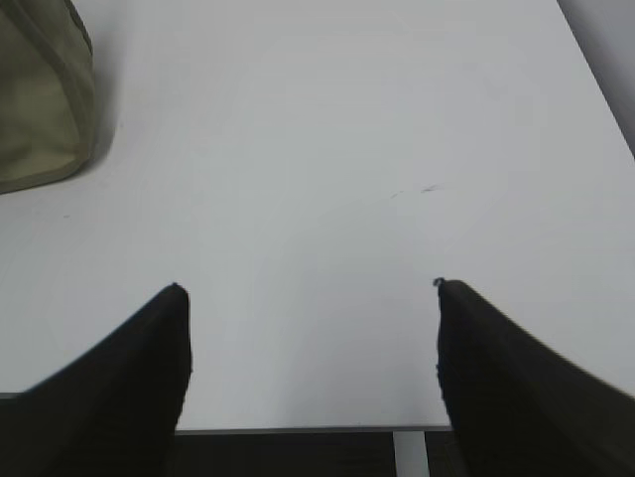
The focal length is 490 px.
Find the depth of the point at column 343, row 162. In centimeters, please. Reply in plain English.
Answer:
The point at column 343, row 162 sits 42.0cm from the camera.
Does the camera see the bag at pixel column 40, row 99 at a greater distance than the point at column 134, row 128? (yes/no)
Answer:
No.
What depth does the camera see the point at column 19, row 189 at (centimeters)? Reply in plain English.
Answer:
The camera sees the point at column 19, row 189 at a depth of 41.0cm.
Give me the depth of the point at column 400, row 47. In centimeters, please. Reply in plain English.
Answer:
From where the picture was taken, the point at column 400, row 47 is about 50.6cm away.
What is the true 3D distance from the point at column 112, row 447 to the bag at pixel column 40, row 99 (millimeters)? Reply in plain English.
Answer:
Between the point at column 112, row 447 and the bag at pixel column 40, row 99, the distance is 377mm.
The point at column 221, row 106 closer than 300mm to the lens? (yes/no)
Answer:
No.
